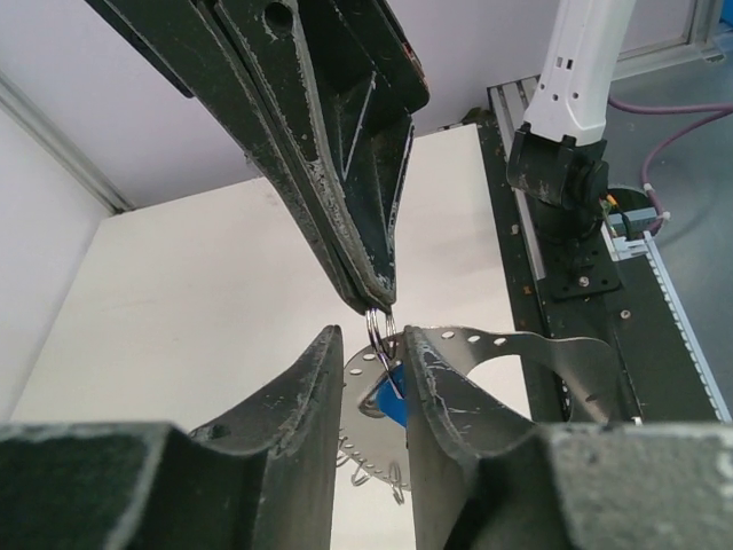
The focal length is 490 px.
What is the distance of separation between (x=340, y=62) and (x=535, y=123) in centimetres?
35.0

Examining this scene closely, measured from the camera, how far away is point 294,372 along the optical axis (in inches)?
4.15

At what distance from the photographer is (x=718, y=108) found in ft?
1.987

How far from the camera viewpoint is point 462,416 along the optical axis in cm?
8.1

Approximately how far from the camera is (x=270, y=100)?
13.5cm

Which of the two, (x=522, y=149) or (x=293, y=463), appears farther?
(x=522, y=149)

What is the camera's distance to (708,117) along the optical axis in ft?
1.988

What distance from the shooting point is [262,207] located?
0.797 metres

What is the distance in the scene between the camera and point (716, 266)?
490 millimetres

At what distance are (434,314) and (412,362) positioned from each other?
467 mm

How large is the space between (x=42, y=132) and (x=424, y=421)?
37.85 inches

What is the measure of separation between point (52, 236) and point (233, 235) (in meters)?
0.322

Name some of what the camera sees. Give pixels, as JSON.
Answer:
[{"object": "keyring", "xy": [386, 360]}, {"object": "blue tag", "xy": [389, 395]}]

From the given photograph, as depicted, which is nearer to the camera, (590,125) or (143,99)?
(590,125)

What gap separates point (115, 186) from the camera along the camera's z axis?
3.108ft

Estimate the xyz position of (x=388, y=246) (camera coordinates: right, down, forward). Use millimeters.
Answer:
(7, -8, 150)

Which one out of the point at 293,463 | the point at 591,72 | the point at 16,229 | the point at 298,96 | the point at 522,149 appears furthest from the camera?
the point at 16,229

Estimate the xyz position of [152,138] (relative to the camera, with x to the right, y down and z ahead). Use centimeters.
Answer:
(-37.0, -23.7, 85.9)
